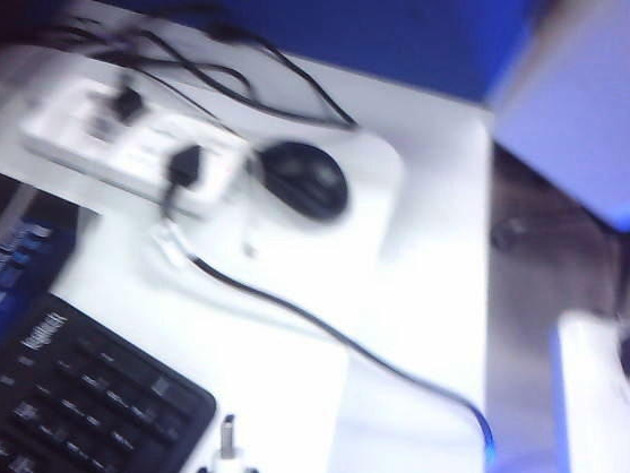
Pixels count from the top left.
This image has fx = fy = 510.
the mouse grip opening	63 mm
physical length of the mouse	101 mm
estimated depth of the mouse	472 mm
